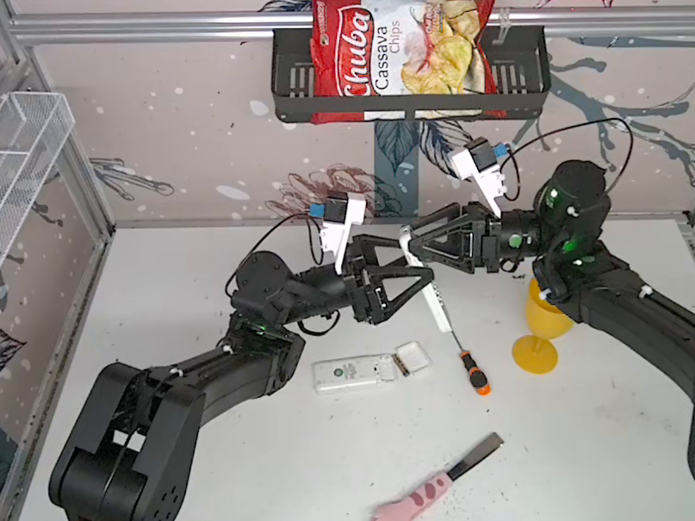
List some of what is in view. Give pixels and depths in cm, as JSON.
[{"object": "red cassava chips bag", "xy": [375, 58], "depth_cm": 88.8}]
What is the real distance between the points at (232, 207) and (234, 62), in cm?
31.9
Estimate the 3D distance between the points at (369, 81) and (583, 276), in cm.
41.5
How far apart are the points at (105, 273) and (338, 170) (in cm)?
47.5
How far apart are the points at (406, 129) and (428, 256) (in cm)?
48.1
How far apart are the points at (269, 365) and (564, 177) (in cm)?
38.1
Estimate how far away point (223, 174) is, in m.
1.199
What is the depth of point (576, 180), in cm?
67.9
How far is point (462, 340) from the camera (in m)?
1.057
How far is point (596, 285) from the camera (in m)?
0.674
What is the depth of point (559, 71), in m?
1.047
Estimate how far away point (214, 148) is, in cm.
115.7
